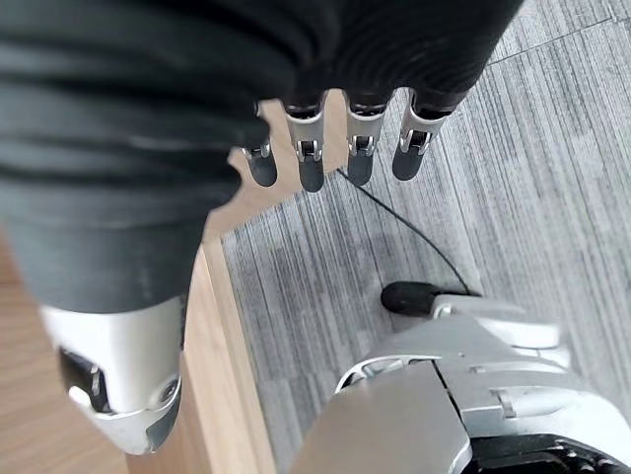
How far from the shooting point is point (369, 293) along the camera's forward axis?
643mm

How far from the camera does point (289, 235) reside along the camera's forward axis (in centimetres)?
69.9

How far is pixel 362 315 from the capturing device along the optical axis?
0.65 metres

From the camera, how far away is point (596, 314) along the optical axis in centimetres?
52.7

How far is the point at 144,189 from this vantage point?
53mm

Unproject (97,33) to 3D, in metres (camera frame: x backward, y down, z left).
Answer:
(-0.040, -0.027, 0.025)

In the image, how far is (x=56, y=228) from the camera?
49mm

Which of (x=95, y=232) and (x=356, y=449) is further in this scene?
(x=356, y=449)

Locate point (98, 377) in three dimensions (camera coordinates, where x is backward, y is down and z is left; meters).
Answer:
(-0.067, 0.027, 0.043)

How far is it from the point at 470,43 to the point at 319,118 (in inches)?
2.74

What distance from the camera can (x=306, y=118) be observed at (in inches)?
5.17

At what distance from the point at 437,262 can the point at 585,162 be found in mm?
292

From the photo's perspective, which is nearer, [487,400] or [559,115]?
[487,400]

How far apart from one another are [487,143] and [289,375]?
2.005 feet

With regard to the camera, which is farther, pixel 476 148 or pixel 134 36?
pixel 476 148

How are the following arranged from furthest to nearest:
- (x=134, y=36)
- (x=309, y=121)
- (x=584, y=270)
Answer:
(x=584, y=270), (x=309, y=121), (x=134, y=36)

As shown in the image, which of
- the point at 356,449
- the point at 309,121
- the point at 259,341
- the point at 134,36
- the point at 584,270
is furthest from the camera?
the point at 259,341

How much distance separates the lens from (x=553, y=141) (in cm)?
54.8

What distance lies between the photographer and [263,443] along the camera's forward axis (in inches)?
27.03

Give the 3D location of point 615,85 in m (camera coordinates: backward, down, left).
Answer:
(-0.519, -0.280, -0.539)

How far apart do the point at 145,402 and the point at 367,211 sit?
0.60m

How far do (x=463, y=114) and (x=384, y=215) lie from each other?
0.23 meters

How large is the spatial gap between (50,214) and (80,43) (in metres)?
0.02
